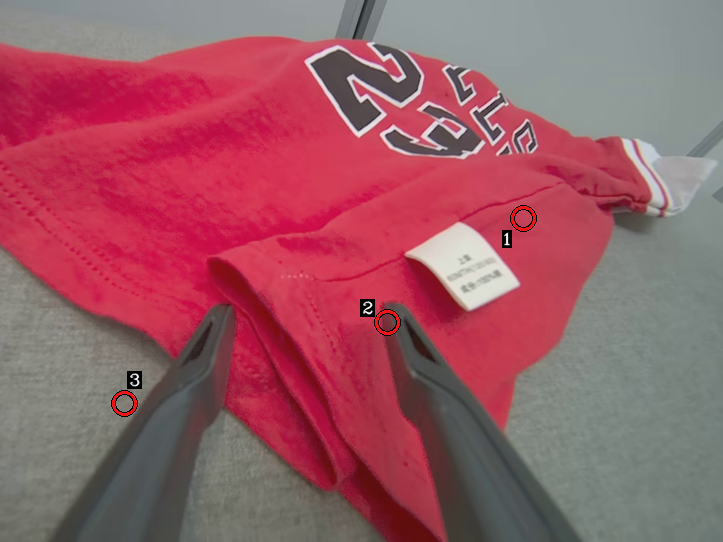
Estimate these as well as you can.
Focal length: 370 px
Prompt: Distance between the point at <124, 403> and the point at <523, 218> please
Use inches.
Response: 7.0 inches

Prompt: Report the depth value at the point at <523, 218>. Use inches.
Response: 7.3 inches

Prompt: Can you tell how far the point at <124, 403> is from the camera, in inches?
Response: 3.4 inches

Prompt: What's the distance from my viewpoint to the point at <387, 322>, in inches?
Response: 3.9 inches

